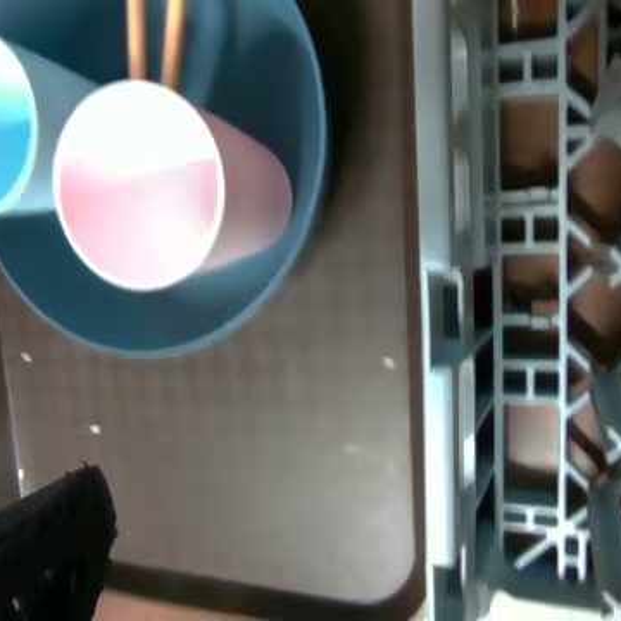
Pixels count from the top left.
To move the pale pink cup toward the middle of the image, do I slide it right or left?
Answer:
right
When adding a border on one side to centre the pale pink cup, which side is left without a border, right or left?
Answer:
right
